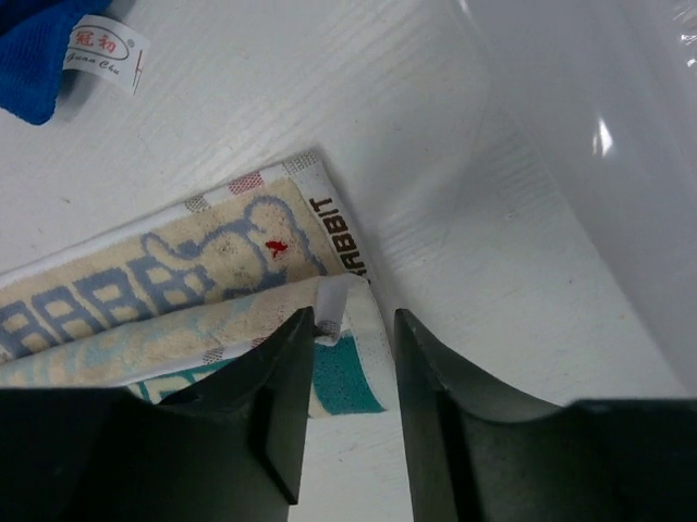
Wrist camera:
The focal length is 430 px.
Which side edge of the image, left or right, would the blue towel at (35, 26) reach if pushed sideways along the longest route out?
(A) right (B) left
A

Where would you grab the blue towel at (35, 26), its right or left side, to pull it out toward the nearest side edge of the image?
(A) right (B) left
B

